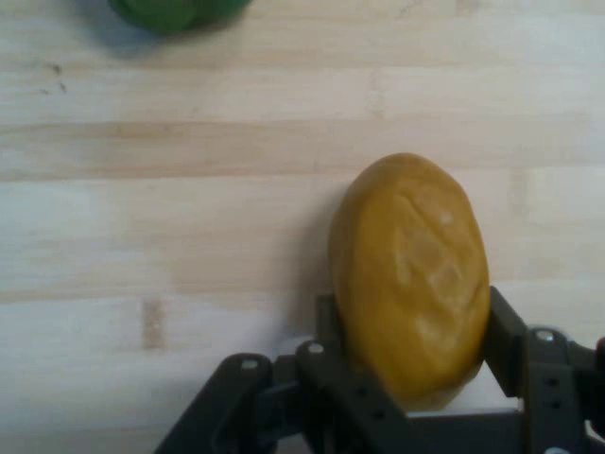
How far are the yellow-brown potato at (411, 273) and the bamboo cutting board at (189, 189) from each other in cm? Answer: 10.9 centimetres
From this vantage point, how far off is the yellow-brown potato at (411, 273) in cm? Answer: 15.4 centimetres
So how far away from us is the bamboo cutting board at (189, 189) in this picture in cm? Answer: 22.9 centimetres
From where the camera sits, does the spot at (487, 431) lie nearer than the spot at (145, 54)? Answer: yes
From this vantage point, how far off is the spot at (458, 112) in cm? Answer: 24.7 centimetres
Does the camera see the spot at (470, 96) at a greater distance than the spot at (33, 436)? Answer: yes
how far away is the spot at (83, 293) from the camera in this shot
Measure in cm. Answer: 21.8 centimetres
